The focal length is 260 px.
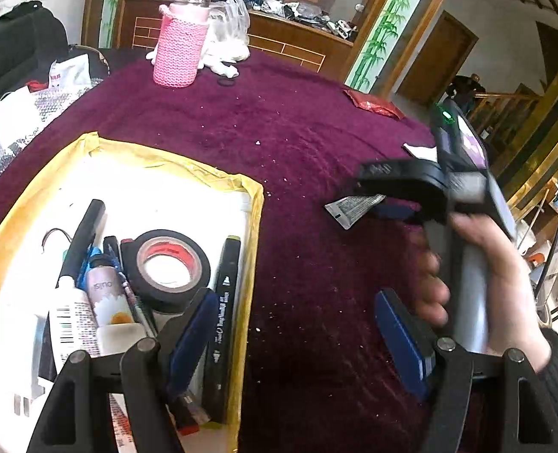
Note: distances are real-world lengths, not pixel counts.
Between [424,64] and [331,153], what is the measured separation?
15.454 feet

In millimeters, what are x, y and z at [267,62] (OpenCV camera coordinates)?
(-34, -398, 550)

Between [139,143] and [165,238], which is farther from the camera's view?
[139,143]

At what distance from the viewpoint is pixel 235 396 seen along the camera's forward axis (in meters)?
0.119

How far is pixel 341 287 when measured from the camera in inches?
9.14

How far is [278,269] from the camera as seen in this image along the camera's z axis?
0.225 metres

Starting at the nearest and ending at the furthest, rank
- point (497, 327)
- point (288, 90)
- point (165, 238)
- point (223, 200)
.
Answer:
point (497, 327), point (165, 238), point (223, 200), point (288, 90)

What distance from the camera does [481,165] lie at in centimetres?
14.1

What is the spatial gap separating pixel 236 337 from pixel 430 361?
0.363 feet

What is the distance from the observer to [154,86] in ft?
1.143

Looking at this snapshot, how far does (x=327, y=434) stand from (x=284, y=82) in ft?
1.959

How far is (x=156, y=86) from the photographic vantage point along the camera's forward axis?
0.351 m

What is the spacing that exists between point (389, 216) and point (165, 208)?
9.94 inches

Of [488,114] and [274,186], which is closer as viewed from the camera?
[274,186]

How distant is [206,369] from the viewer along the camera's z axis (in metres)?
0.132

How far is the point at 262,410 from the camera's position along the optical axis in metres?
0.145

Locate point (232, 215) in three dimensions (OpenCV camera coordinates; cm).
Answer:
(-4.1, -1.0, 22.8)

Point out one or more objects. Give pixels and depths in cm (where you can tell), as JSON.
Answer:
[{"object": "tube", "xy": [353, 207], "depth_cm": 30.3}, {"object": "yellow-rimmed white box", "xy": [252, 205], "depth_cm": 20.9}, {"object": "pink knitted bottle", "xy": [181, 40], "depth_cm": 30.2}, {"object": "white plastic bag", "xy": [230, 21], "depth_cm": 40.5}, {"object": "black marker", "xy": [224, 316]}]
